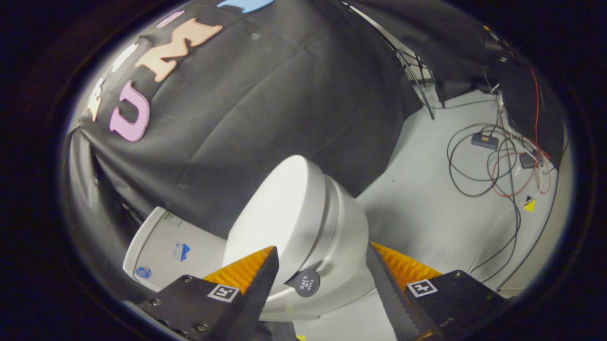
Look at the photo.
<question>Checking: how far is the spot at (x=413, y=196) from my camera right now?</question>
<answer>It's about 50.7cm away.</answer>
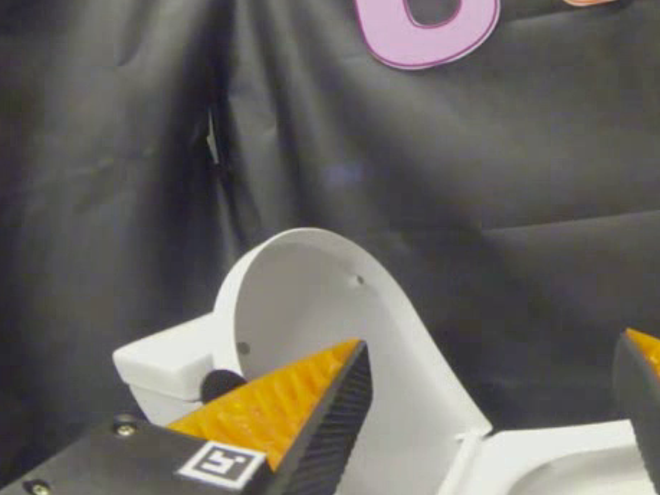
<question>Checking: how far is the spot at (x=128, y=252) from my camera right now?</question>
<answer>It's about 70.9cm away.</answer>
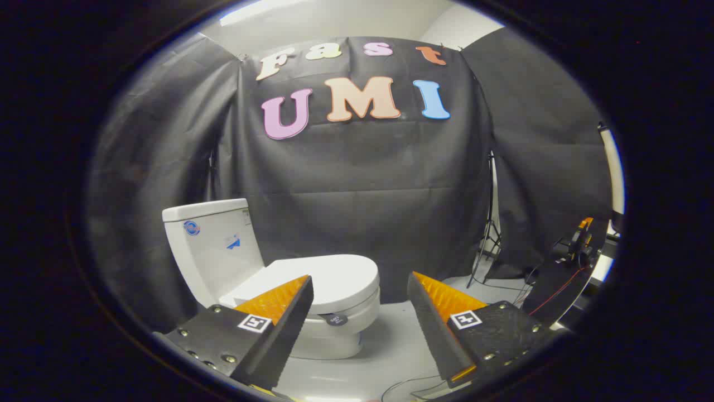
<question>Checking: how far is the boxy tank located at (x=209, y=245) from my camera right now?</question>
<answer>It's about 38.4cm away.</answer>
